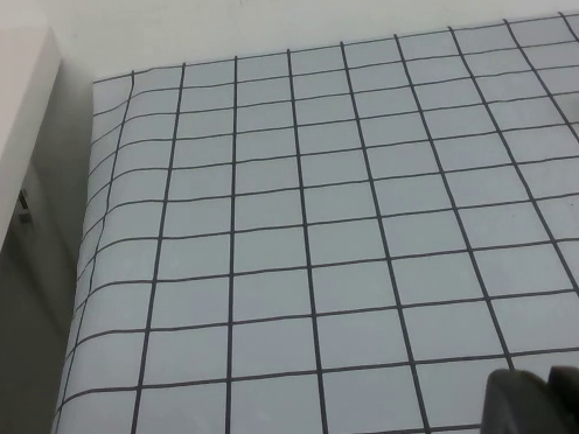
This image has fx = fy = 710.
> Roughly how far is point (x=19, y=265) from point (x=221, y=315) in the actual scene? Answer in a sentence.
Measured in 3D, the distance from point (x=19, y=265) to point (x=221, y=315) is 40.2 centimetres.
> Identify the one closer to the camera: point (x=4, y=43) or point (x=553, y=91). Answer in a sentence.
Between point (x=553, y=91) and point (x=4, y=43), the nearer to the camera turns out to be point (x=553, y=91).
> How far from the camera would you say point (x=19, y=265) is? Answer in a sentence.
From the lens, point (x=19, y=265) is about 77.8 centimetres away.
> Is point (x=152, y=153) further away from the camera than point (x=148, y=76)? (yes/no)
No.
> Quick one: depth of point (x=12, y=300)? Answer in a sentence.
The distance between the lens and point (x=12, y=300) is 80.4 centimetres.
